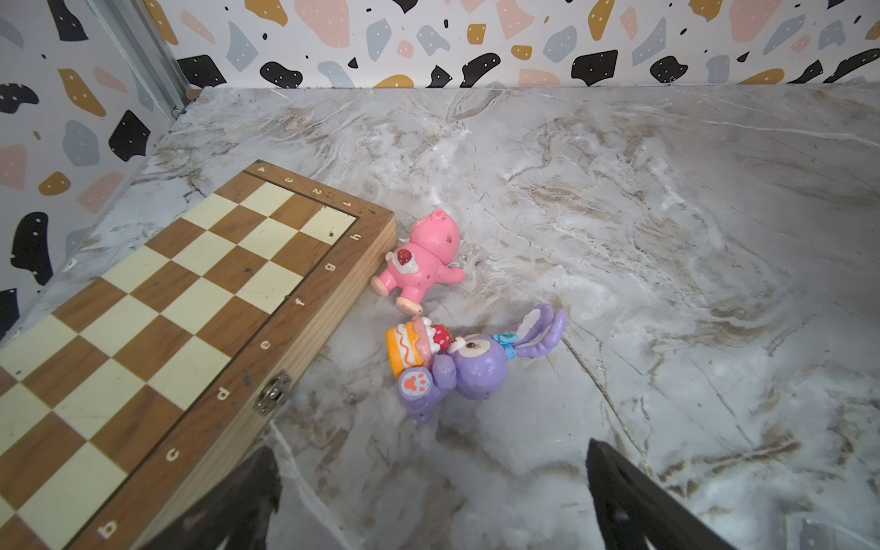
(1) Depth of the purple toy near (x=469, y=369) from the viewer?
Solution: 0.143 m
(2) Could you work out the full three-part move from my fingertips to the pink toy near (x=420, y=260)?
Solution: Left: 0.009 m, up: 0.017 m and forward: 0.109 m
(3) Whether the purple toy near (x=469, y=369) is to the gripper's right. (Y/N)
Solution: Y
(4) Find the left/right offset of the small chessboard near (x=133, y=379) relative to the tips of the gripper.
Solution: Left: 0.136 m
